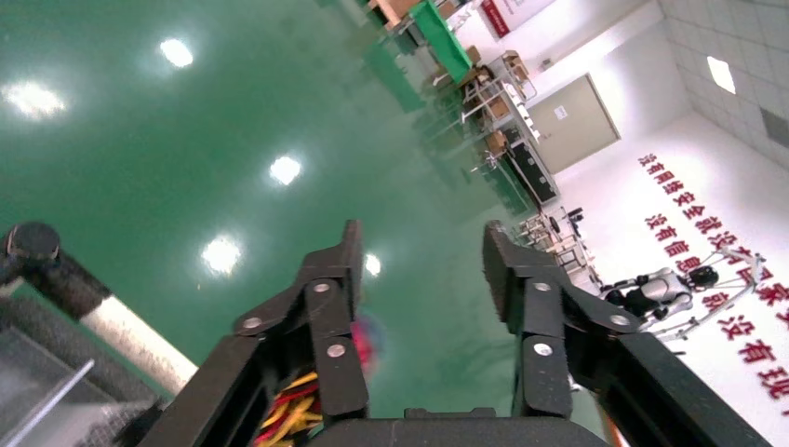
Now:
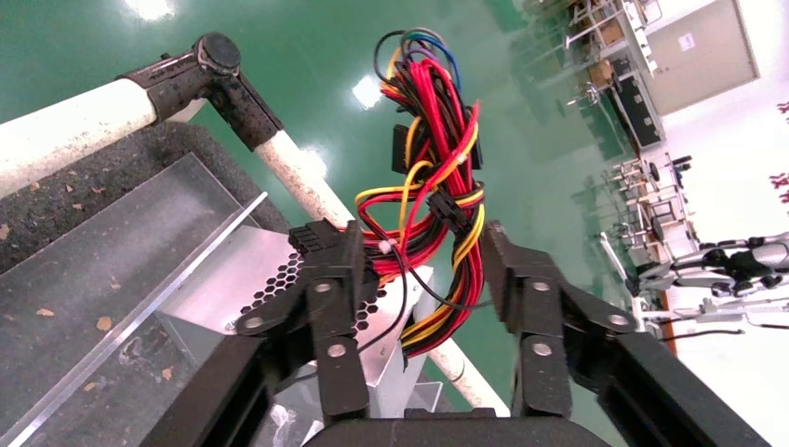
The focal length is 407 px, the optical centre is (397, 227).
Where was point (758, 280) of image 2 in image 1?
[651, 314]
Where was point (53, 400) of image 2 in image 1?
out of view
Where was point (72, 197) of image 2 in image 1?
out of view
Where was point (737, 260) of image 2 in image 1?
[631, 298]
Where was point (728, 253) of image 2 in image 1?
[623, 293]
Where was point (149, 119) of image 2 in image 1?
out of view
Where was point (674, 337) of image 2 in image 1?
hidden
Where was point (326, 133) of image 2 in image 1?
[228, 229]
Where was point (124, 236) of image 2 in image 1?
out of view
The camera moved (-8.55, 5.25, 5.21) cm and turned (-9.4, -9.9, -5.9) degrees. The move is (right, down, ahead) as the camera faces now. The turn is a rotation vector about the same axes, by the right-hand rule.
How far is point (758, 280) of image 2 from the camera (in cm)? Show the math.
Match in image 1: (651, 314)
Lens distortion: small
Without the rotation = (651, 314) rotated by (9.4, 9.9, 5.9) degrees = (743, 285)
Shift in x = 743 − 758 = -15 px
Pixels from centre = 743 − 397 = 346 px
Depth = (focal length × move right − pixels from centre × move ahead) ÷ shift = (407 × (-8.55) − 346 × 5.21) ÷ (-15) = (-3479.85 − 1802.66) ÷ (-15) = -5282.51 ÷ (-15) = 352.2 cm
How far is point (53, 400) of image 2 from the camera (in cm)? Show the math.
Match in image 1: out of view, so can't triangulate
Estimated depth ≈ 22.6 cm
